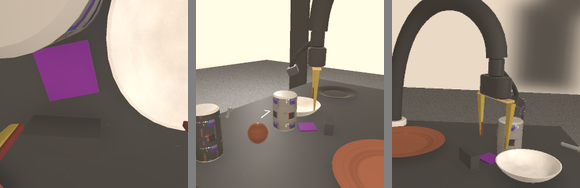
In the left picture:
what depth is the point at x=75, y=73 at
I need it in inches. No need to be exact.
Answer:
6 inches
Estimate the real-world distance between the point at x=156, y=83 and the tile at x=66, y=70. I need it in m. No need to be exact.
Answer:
0.09 metres
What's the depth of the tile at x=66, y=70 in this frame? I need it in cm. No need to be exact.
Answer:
16 centimetres
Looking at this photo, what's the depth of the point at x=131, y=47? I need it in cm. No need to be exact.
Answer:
14 centimetres
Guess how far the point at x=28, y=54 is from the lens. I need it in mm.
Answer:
163 millimetres
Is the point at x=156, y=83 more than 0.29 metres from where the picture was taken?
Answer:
no
